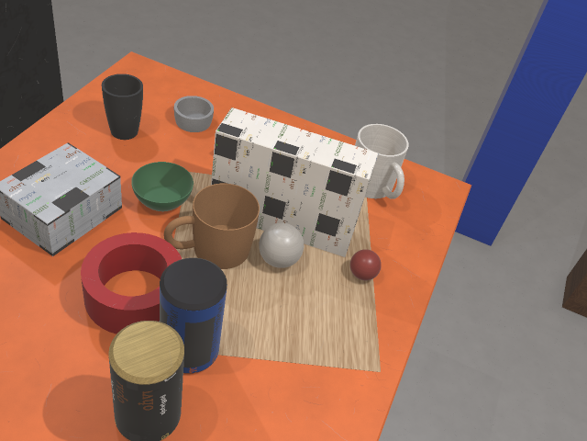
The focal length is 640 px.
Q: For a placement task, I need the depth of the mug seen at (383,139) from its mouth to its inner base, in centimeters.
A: 7.9 cm
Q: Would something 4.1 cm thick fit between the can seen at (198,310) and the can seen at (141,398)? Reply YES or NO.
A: NO
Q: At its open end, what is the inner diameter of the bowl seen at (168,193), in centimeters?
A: 7.8 cm
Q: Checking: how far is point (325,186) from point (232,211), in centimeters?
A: 13.3 cm
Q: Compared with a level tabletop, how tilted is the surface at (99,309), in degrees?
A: 90°
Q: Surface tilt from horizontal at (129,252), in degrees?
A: 90°
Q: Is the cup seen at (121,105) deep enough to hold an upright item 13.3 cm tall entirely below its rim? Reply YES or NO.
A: NO
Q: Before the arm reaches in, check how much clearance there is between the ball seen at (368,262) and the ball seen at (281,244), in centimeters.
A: 6.2 cm
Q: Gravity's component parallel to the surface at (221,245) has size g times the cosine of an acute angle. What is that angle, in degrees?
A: 3°
